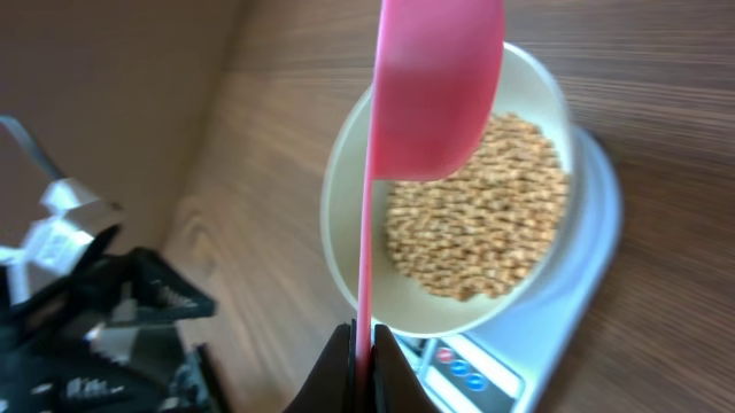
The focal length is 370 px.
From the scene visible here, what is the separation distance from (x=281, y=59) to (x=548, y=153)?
52.4 cm

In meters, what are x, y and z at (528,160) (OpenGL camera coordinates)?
(0.097, 0.027, -0.217)

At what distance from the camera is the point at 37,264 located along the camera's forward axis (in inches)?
9.34

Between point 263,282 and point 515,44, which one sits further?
point 263,282

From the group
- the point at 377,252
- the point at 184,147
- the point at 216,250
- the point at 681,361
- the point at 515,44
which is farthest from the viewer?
the point at 184,147

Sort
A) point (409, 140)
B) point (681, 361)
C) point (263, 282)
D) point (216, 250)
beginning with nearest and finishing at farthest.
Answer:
point (409, 140), point (681, 361), point (263, 282), point (216, 250)

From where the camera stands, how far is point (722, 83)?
20.0cm

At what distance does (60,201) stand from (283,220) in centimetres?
28.6

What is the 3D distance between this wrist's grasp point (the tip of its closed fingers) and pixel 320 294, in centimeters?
33.4

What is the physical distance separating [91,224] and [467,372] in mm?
267

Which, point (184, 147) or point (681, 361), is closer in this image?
point (681, 361)

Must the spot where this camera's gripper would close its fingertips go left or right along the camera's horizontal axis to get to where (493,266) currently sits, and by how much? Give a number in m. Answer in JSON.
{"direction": "right", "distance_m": 0.078}

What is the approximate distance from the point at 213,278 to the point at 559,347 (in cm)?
58.3

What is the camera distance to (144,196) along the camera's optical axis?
0.872 metres

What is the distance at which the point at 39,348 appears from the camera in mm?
212

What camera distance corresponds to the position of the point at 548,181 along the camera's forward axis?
0.688ft

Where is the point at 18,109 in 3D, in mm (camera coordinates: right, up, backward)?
(-660, 185, -707)

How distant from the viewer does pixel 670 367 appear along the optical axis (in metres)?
0.193

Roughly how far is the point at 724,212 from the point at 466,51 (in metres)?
0.178

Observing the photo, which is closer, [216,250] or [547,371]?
[547,371]

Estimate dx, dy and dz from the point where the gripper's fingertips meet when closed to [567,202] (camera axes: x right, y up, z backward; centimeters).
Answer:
(8.3, 3.6, -5.5)

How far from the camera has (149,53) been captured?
78.3cm

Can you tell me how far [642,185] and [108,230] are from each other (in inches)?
13.35

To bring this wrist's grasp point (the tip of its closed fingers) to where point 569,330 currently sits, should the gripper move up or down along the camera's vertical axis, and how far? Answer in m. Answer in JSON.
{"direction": "down", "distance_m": 0.039}

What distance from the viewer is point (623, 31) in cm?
24.2

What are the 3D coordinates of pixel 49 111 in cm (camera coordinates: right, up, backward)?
(-62.2, 18.7, -73.1)

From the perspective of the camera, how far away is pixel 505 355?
0.234 meters
